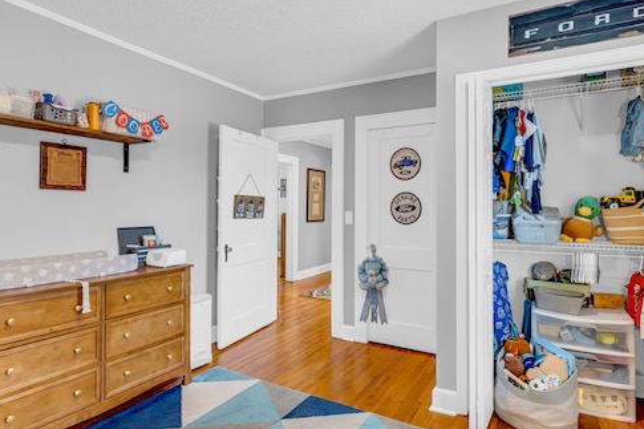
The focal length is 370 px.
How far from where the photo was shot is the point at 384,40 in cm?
268

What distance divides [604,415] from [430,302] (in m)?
1.43

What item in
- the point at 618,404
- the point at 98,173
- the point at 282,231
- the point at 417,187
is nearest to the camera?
the point at 618,404

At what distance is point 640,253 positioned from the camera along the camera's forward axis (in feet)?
7.44

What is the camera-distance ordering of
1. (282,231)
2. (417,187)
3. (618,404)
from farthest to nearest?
(282,231) → (417,187) → (618,404)

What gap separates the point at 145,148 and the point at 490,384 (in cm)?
302

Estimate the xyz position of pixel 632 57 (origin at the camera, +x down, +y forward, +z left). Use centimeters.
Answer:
(-80, 174, -159)

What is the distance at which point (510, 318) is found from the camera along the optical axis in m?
2.62

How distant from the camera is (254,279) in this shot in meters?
3.90

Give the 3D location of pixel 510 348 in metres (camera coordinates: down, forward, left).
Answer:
(0.87, 2.36, -1.23)

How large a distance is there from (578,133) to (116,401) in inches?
140

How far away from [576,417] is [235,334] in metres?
2.77

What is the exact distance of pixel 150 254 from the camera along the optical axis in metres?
2.78

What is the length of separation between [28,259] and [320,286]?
4.01m

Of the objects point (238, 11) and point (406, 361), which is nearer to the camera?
point (238, 11)

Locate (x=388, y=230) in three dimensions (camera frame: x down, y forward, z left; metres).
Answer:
(0.15, 3.51, -0.65)

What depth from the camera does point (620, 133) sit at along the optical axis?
2.39m

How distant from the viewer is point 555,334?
246 centimetres

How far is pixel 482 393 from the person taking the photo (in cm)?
208

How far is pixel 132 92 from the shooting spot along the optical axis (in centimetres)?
300

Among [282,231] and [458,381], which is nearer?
[458,381]

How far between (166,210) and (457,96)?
8.11 feet

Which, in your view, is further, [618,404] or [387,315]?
[387,315]
